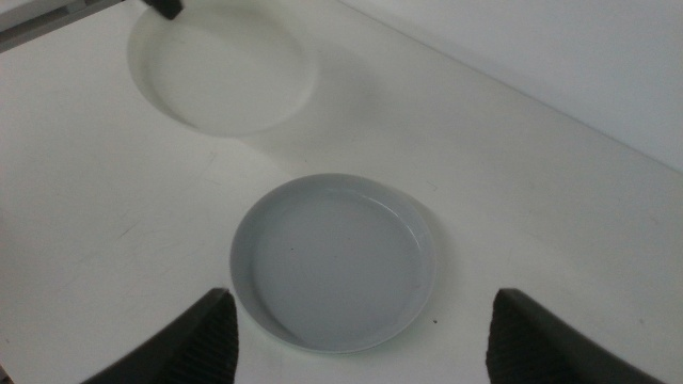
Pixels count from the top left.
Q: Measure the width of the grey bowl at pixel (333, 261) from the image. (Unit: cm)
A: approximately 18.3 centimetres
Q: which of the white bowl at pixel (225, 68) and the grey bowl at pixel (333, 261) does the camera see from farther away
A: the white bowl
